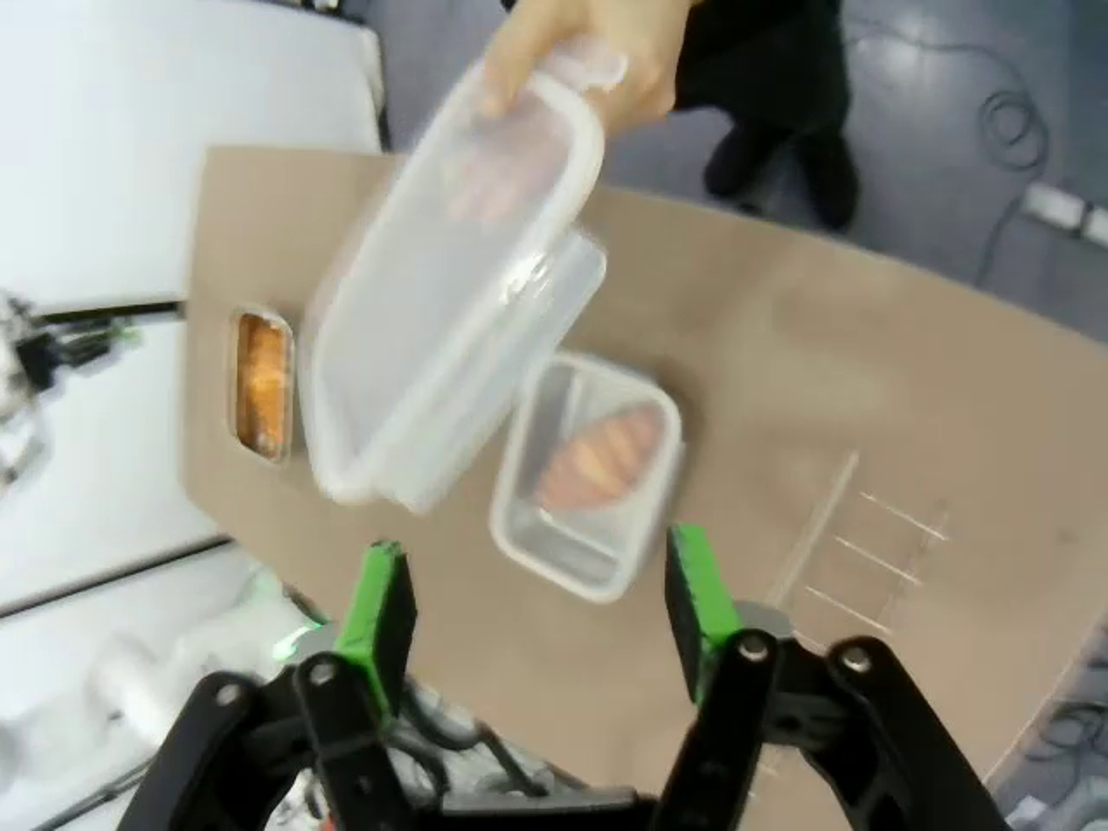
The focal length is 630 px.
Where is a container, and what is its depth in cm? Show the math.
Pixel: (586, 549)
Edges: (556, 582), (618, 365)
Size in pixels = sqrt((618 - 556)^2 + (582 - 365)^2) = 226 px
Actual size: about 20.4 cm
Distance from the camera = focal length * actual size / size in pixels = 630 * 20.4 / 226 = 56.9 cm
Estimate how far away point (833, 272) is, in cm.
43.4
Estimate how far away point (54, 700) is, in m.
1.24
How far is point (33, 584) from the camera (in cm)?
123.8
